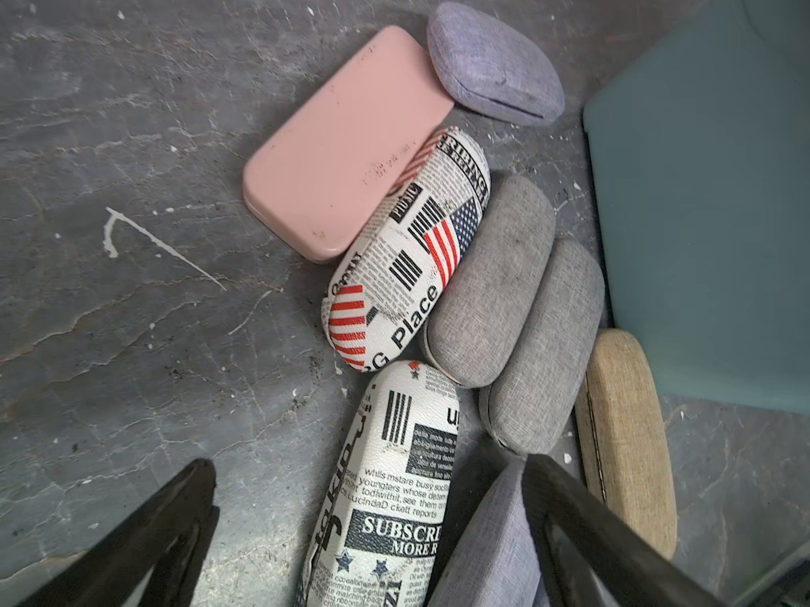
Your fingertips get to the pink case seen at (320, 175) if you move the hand 1 inch left, 2 inches up and 5 inches forward.
